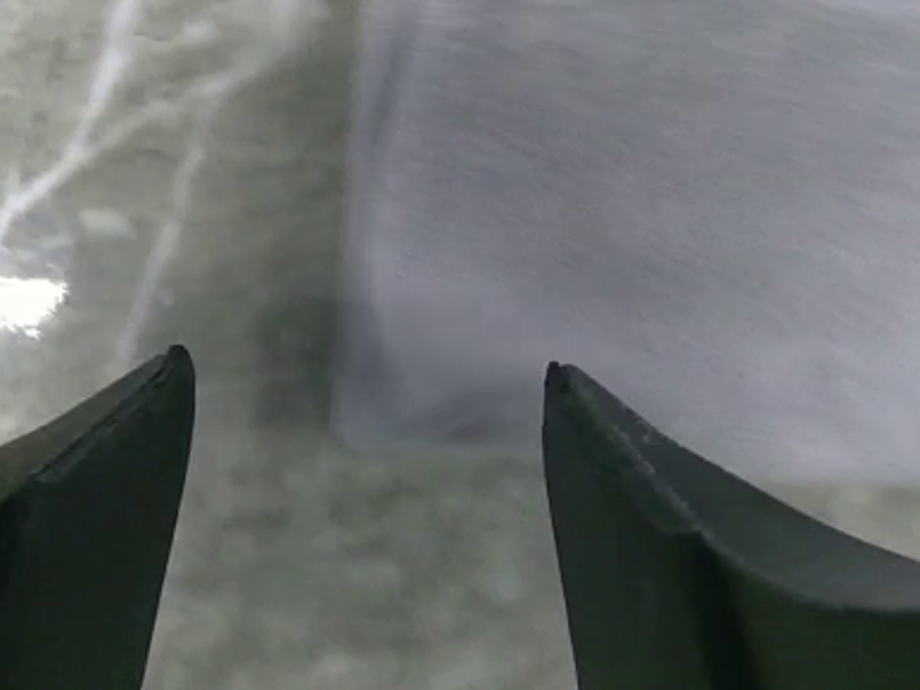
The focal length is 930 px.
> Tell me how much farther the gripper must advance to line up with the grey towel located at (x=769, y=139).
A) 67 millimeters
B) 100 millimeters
A)
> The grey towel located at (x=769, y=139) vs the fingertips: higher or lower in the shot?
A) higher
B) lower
A)
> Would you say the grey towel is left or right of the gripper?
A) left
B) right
B)
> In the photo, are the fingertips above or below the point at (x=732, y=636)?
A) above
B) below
A)
